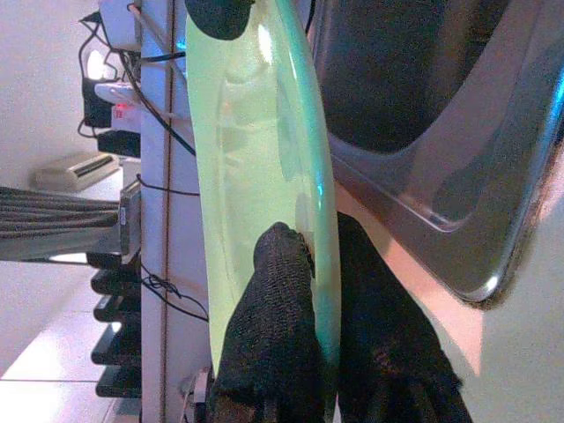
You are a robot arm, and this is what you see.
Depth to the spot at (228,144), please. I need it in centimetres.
19.8 cm
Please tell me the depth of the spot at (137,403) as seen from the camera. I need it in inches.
32.1 in
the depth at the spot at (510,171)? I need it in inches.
4.7 in
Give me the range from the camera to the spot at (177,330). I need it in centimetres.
67.3 cm
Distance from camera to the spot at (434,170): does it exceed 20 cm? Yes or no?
no
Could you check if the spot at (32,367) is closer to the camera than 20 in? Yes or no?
no
